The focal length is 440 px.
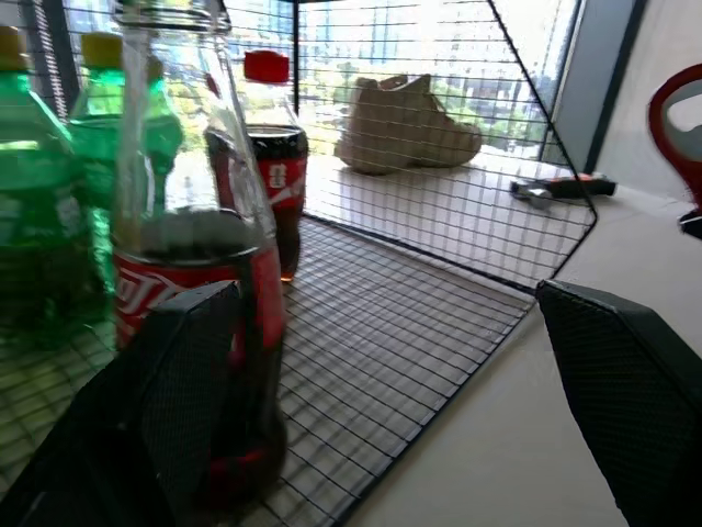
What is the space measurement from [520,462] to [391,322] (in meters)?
0.119

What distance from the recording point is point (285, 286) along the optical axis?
0.324 m

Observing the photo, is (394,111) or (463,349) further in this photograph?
(394,111)

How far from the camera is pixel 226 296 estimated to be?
0.096 m

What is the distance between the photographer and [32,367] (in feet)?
0.738

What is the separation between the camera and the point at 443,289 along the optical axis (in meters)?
0.336

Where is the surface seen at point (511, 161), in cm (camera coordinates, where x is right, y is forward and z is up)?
(26.9, 73.4, 17.1)

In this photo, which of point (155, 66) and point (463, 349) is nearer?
point (155, 66)

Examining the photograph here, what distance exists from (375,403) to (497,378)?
7.5 cm

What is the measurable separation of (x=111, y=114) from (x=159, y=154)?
0.140 metres

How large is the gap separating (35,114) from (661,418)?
0.262 metres

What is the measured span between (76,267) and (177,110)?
0.144 metres

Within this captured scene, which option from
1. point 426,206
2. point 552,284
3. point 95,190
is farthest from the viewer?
point 426,206

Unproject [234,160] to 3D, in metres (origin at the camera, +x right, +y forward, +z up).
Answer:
(-0.037, 0.135, 0.032)

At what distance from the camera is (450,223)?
1.522ft

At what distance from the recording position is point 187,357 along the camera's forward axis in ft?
0.234

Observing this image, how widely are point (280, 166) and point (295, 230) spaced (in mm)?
48

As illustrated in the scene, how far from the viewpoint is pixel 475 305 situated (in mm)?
316

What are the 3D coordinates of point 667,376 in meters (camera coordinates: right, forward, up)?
(0.045, 0.062, -0.016)

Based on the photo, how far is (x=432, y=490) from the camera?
0.596 feet

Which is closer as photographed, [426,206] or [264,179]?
[264,179]

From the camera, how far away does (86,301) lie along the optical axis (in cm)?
23.9

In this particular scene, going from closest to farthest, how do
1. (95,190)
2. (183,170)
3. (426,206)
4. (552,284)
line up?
(552,284)
(183,170)
(95,190)
(426,206)
